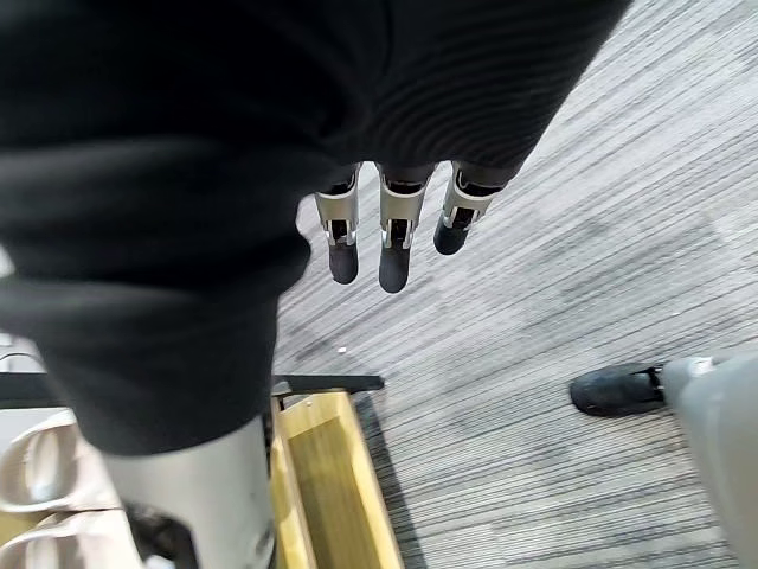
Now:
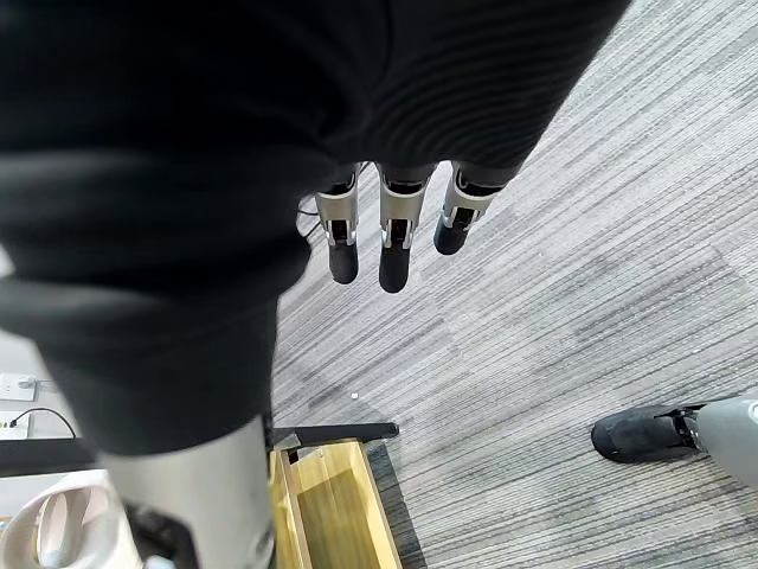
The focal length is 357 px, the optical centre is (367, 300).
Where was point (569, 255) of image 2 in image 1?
[562, 216]
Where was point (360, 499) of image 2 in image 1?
[346, 445]
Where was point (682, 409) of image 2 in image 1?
[657, 367]
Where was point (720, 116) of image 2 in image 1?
[723, 79]
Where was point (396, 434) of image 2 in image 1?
[381, 387]
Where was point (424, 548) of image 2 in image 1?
[405, 490]
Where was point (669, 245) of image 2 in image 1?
[660, 210]
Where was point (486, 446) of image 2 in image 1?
[468, 399]
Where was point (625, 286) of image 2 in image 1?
[614, 248]
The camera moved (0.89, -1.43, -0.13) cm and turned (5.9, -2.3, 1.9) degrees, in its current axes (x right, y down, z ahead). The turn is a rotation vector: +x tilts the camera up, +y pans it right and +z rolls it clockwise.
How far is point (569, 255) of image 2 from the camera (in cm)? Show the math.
Match in image 1: (562, 216)
Lens distortion: small
Without the rotation = (562, 216) rotated by (-5.9, 2.3, -1.9) degrees = (575, 246)
Parallax in y = 246 - 255 = -9 px, too small to triangulate
Depth ≈ 59.3 cm
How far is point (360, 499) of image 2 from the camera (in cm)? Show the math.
Match in image 1: (346, 445)
Lens distortion: small
Without the rotation = (346, 445) rotated by (-5.9, 2.3, -1.9) degrees = (365, 490)
Parallax in y = 490 - 499 = -9 px, too small to triangulate
Depth ≈ 60.7 cm
